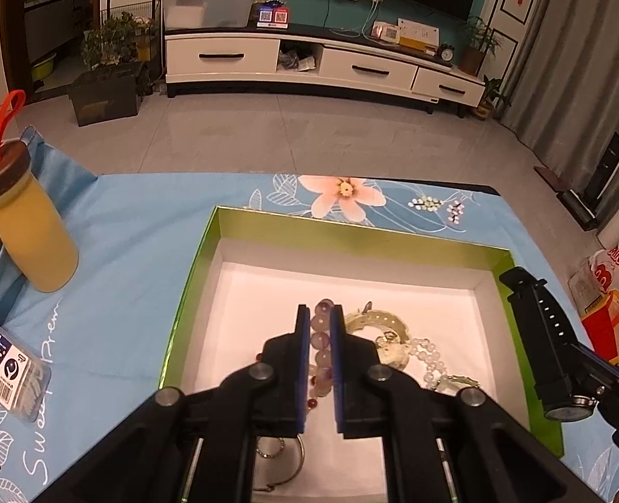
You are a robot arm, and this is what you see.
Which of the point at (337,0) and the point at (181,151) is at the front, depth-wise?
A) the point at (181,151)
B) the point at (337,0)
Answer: A)
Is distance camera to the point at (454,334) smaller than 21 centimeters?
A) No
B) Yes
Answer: A)
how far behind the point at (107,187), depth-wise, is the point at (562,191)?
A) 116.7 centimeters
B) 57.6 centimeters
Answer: A)
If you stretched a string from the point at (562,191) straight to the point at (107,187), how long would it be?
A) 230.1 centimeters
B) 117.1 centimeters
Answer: A)
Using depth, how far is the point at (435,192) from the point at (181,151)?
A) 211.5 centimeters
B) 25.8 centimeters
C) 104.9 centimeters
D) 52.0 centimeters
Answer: C)
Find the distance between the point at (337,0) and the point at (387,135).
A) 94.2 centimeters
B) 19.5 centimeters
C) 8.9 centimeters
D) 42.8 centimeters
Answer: A)
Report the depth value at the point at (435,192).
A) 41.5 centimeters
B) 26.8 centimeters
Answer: A)
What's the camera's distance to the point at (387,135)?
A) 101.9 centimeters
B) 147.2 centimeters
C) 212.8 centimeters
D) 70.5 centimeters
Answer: B)
